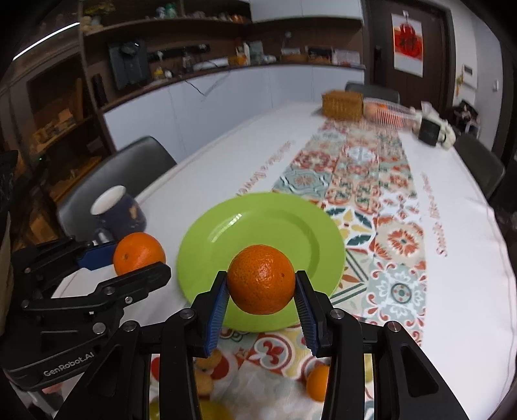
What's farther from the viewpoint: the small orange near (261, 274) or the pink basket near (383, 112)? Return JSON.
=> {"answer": "pink basket"}
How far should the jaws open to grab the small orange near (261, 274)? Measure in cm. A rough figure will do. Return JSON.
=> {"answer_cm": 4}
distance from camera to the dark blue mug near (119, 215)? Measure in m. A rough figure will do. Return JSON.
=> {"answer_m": 0.27}
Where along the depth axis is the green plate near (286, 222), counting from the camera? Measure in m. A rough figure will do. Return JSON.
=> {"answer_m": 0.30}
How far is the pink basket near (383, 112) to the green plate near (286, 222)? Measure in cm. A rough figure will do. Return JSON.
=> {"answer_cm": 68}
